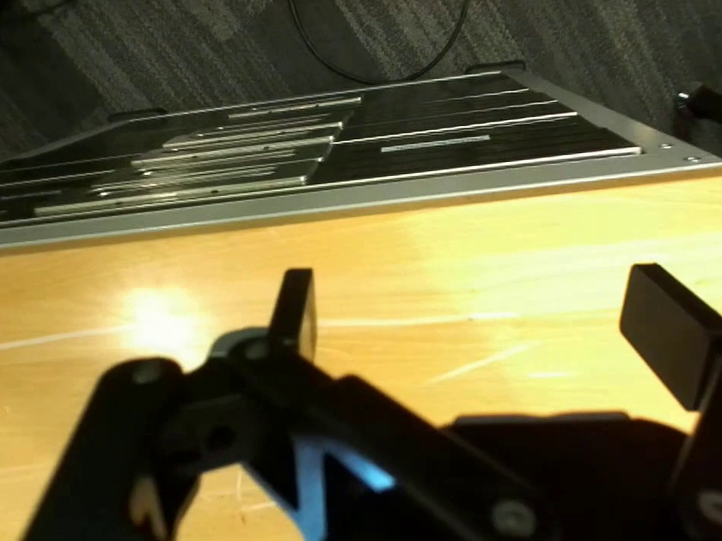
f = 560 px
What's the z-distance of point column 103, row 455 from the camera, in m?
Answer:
about 0.084 metres
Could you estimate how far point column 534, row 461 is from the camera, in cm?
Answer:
about 8.2 centimetres
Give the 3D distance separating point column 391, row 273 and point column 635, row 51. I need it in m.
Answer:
about 0.999 metres
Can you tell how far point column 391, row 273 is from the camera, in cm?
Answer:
about 33.6 centimetres
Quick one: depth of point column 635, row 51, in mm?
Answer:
about 1073 millimetres
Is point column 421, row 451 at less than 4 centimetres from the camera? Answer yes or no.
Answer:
no
